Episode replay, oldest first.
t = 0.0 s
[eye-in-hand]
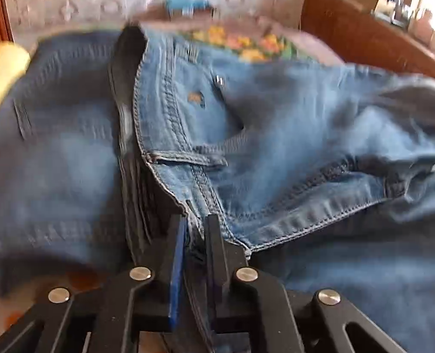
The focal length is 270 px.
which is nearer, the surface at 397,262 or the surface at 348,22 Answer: surface at 397,262
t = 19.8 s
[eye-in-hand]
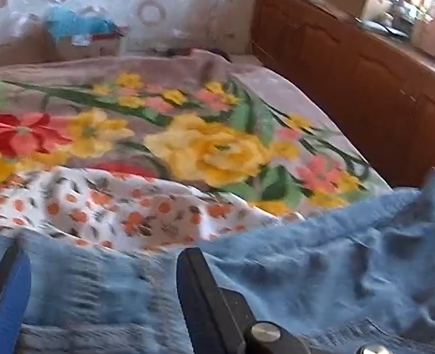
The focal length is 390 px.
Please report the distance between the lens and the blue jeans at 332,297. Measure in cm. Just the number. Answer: 27.3
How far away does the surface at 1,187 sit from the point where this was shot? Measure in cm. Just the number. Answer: 63.3
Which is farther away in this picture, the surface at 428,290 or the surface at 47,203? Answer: surface at 47,203
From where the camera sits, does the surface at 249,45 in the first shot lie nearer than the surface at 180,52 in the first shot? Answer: No
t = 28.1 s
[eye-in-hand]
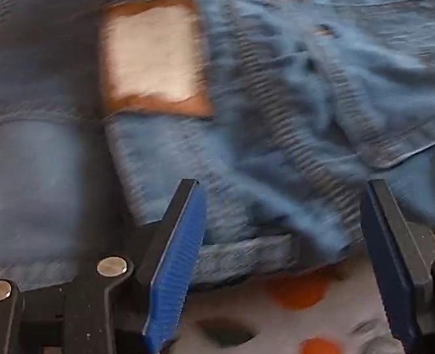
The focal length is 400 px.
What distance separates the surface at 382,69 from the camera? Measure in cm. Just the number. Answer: 21.5
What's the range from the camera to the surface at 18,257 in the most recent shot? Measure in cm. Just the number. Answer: 14.0
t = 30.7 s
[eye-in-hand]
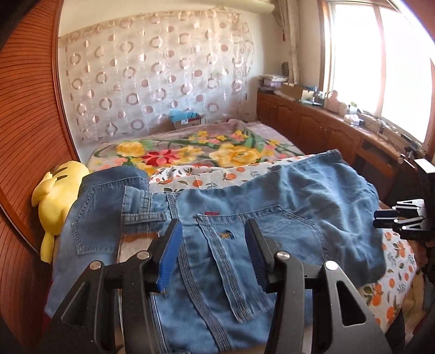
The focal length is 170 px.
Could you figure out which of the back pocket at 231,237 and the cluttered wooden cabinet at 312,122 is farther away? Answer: cluttered wooden cabinet
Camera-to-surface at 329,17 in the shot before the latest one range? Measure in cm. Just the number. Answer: 25.1
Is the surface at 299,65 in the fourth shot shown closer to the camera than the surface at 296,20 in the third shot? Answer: No
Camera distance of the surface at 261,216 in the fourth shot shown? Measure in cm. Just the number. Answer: 24.3
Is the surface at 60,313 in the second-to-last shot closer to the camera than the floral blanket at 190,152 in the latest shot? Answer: Yes
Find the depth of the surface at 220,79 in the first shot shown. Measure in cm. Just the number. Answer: 25.7
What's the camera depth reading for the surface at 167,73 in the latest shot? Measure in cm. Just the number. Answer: 149.8
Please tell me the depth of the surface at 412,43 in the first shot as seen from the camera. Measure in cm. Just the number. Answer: 105.2
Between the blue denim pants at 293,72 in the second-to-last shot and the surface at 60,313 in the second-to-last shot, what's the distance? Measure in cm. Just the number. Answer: 16.5
